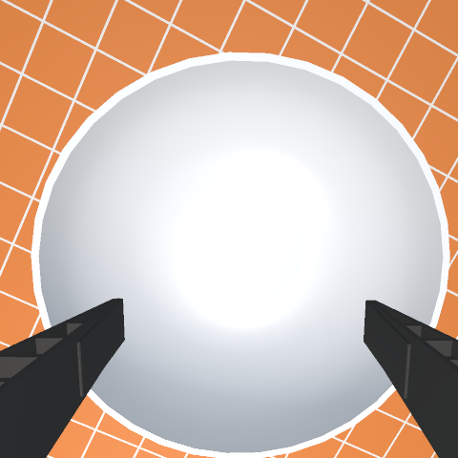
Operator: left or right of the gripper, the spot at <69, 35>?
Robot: left
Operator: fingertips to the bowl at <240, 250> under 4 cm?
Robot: no
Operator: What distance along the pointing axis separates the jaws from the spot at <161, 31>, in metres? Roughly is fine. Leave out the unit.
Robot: 0.07
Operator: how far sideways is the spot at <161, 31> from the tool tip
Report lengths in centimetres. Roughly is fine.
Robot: left by 4
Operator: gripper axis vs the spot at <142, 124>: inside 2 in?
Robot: no
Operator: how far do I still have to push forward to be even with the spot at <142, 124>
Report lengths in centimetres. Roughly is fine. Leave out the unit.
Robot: 4
